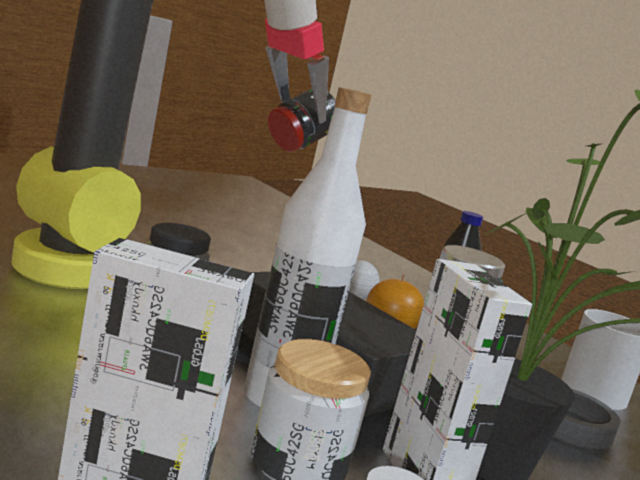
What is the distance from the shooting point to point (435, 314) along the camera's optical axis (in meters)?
0.601

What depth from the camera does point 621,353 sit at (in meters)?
0.855

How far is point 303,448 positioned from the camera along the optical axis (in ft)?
1.814

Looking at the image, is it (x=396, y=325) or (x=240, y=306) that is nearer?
(x=240, y=306)

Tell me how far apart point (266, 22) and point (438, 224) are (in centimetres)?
476.0

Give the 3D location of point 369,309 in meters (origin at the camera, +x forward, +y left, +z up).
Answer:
(0.824, -0.056, -0.079)

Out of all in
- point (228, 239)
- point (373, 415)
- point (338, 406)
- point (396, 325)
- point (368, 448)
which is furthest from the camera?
point (228, 239)

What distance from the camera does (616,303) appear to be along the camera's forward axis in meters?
4.594

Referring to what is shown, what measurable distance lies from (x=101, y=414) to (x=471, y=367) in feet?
0.876

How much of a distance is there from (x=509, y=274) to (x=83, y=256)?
410.9 centimetres

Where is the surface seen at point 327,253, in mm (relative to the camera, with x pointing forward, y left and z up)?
(639, -7, -12)

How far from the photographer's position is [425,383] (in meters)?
0.601

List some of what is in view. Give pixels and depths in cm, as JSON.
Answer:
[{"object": "mug", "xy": [605, 359], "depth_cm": 86.2}]

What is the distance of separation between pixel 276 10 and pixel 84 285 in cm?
46.7

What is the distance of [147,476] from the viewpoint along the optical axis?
48.2 centimetres

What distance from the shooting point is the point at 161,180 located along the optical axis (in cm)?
149.6

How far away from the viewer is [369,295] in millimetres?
933

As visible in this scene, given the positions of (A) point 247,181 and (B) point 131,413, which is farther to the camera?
(A) point 247,181
